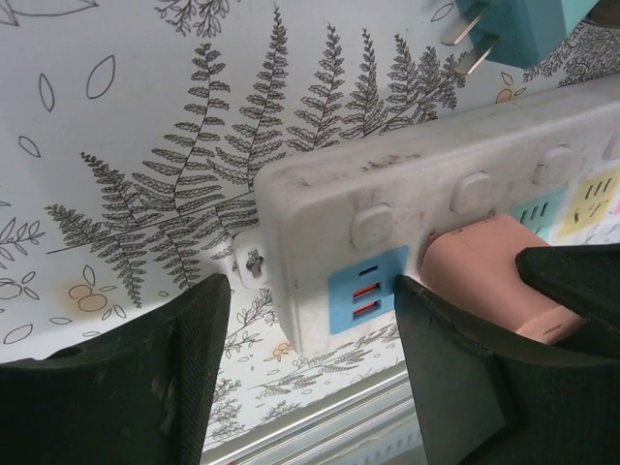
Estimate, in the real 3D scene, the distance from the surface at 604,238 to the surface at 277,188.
Approx. 20.2cm
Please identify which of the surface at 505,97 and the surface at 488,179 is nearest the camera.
The surface at 488,179
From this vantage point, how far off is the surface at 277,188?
Approx. 11.6cm
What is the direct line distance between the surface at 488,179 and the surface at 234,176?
Approx. 9.0cm
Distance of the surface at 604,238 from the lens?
Approx. 21.2cm
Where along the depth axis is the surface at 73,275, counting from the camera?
Approx. 12.4cm
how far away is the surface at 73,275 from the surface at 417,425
Approx. 31.0cm
